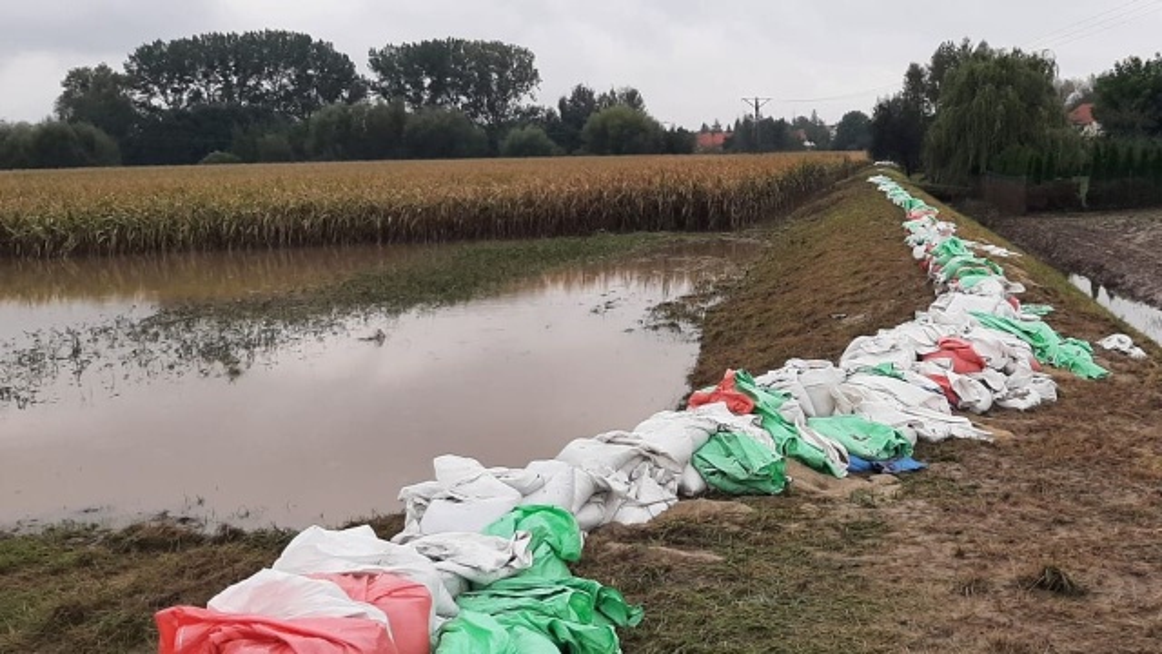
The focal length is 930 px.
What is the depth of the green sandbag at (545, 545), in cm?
343.0
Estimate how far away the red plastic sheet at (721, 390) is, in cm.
484.8
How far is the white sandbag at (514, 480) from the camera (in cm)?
381.1
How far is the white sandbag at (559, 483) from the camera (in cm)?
381.2
